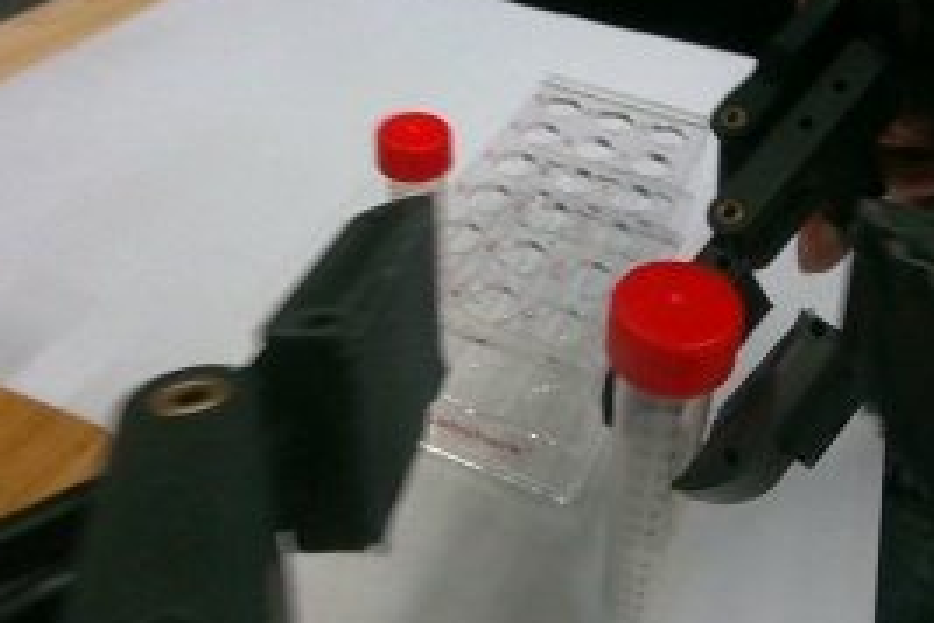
(1) Find the true width of the red cap at (673, 337). Use cm. Reply in plain English.
Solution: Probably around 2.1 cm.
(2) i need the depth for the red cap at (673, 337)
Use cm. Reply in plain English.
Solution: 12.0 cm from the camera.
